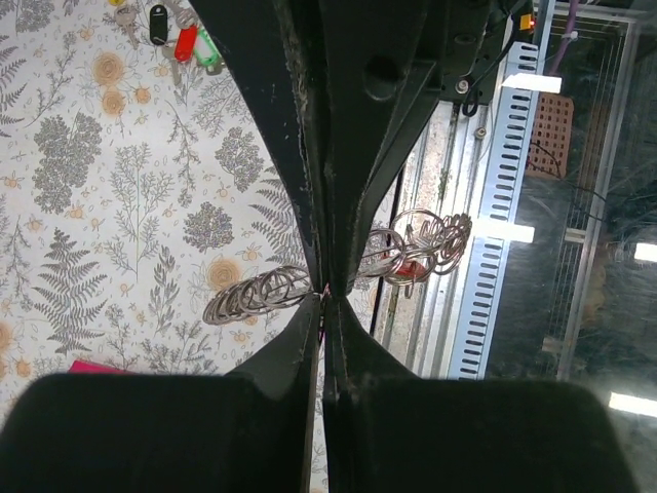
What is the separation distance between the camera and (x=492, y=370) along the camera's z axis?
1.463ft

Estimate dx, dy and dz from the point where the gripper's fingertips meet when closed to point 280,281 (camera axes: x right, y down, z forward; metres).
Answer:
(-0.018, -0.006, 0.024)

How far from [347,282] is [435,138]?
1.184ft

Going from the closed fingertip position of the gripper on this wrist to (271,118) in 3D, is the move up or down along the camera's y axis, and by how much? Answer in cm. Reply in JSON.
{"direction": "up", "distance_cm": 5.0}

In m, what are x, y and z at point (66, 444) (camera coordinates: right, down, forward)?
(-0.020, 0.015, 0.030)

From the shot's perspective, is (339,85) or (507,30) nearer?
(339,85)

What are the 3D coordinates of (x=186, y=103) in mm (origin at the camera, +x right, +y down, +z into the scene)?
(-172, -177, 472)

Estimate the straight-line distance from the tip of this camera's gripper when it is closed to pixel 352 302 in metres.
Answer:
0.32

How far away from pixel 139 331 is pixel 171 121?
0.26 m

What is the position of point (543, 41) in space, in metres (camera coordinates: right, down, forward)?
(0.233, -0.231, 0.433)

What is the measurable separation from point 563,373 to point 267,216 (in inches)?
14.86

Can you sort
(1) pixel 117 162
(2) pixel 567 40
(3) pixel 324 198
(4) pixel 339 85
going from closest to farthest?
(4) pixel 339 85, (3) pixel 324 198, (2) pixel 567 40, (1) pixel 117 162

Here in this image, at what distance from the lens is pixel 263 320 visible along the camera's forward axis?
1.541ft

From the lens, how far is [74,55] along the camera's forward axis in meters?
0.48

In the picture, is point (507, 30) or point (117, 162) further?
point (117, 162)

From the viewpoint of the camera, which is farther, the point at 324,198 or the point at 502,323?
the point at 502,323

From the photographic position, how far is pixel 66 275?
19.38 inches

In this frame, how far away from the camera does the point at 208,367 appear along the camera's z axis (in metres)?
0.48

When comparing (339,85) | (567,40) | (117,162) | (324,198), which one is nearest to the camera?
(339,85)

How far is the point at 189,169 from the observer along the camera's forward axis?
1.555 ft

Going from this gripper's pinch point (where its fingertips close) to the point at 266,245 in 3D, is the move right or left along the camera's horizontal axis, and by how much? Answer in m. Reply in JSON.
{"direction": "left", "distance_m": 0.072}

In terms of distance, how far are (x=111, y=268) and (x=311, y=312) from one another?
0.45 m

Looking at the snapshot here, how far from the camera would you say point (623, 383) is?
433 mm

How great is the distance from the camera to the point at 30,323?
0.50 metres

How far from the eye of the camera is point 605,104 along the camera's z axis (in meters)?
0.43

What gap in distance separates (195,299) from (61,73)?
0.33 metres

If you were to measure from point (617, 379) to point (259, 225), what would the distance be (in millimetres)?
435
